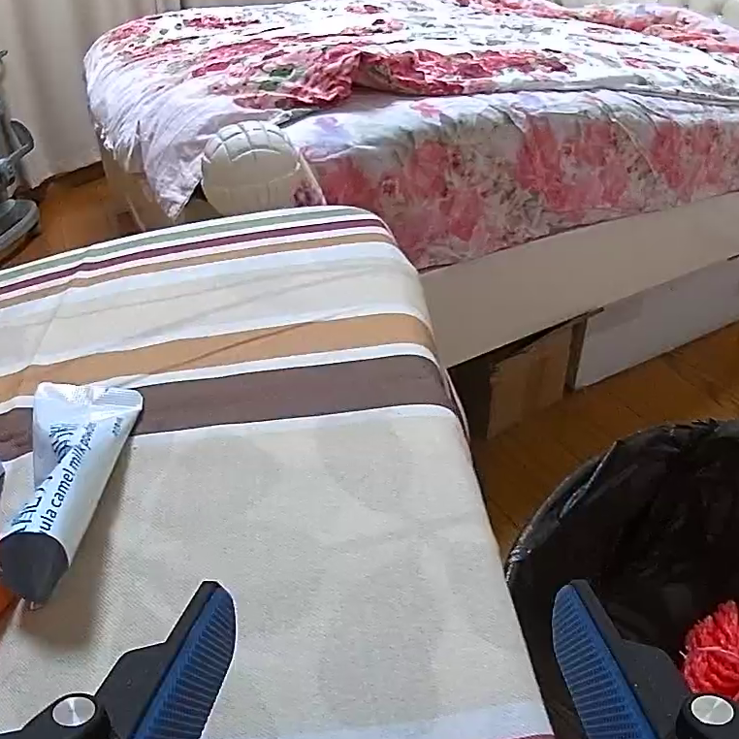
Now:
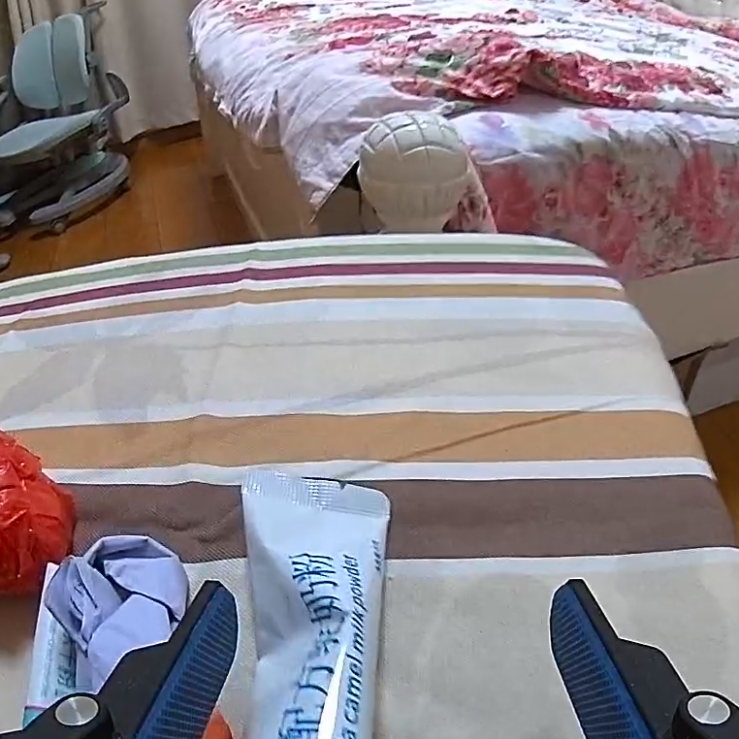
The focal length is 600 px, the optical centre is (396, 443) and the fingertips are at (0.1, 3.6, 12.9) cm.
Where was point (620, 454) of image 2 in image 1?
[341, 346]
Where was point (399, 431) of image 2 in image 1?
[165, 353]
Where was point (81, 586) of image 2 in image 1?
out of view
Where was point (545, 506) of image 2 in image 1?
[266, 389]
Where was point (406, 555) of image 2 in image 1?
[148, 431]
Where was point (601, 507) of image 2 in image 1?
[315, 384]
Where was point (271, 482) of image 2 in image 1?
[56, 391]
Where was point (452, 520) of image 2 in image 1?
[189, 405]
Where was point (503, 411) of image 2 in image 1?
[250, 329]
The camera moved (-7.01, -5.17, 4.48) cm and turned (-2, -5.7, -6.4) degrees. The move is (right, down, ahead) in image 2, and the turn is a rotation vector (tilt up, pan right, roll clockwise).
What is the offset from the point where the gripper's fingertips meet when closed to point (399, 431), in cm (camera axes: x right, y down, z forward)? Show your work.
In image 1: (165, 353)
Lens distortion: too large to triangulate
Estimated depth: about 20.3 cm
Right of the camera = (x - centre x) * depth / focal length = (399 - 396) * 20.3 / 600 = 0.1 cm
Down from the camera = (y - centre y) * depth / focal length = (431 - 443) * 20.3 / 600 = -0.4 cm
From the fingertips = (right, down, depth) - fingertips = (0.1, -0.4, 20.3) - (0.1, 3.6, 12.9) = (0.0, -4.0, 7.4) cm
Between the fingers? no
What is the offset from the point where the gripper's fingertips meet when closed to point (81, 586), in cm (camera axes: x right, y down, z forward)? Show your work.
In image 1: out of view, so can't triangulate
Estimated depth: about 13.6 cm
Right of the camera: about -8.1 cm
Down from the camera: about 3.7 cm
From the fingertips = (right, down, depth) - fingertips = (-8.1, 3.7, 13.6) - (0.1, 3.6, 12.9) = (-8.2, 0.1, 0.7) cm
Between the fingers? no
